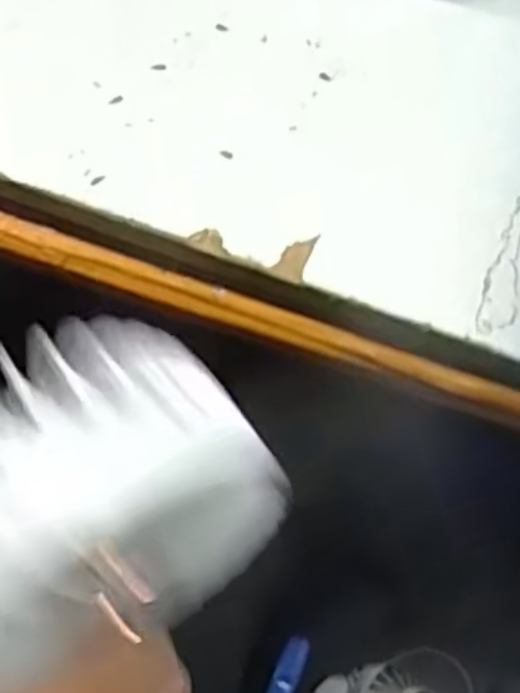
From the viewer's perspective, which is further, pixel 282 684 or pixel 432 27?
pixel 282 684

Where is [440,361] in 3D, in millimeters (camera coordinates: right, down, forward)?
(74, 6, 344)

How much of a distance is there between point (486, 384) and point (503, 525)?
0.418 meters

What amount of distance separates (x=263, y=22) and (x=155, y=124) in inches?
3.13

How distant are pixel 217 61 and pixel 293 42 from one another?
38 millimetres

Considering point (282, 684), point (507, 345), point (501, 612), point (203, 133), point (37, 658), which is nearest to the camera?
point (37, 658)

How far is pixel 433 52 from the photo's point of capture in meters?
0.390

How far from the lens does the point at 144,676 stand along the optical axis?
0.241 meters

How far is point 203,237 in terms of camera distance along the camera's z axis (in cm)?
34.7

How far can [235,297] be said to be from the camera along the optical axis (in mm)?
360

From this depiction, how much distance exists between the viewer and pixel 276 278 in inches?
13.54

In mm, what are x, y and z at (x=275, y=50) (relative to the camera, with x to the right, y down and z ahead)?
(7, -142, 393)

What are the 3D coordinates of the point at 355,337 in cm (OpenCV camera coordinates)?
(4.0, -0.4, 35.1)

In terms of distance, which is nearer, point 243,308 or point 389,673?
point 243,308

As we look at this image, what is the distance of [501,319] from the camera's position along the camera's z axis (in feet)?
1.097

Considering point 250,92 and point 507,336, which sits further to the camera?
point 250,92

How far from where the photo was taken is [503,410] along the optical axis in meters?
0.352

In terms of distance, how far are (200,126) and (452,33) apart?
13.4cm

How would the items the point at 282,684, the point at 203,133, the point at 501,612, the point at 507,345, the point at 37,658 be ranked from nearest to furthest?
the point at 37,658
the point at 507,345
the point at 203,133
the point at 282,684
the point at 501,612

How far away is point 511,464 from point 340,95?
0.442 m

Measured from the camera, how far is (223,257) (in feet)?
1.143

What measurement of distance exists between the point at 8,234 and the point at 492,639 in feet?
1.739

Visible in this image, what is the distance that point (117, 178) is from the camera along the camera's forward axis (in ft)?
1.189
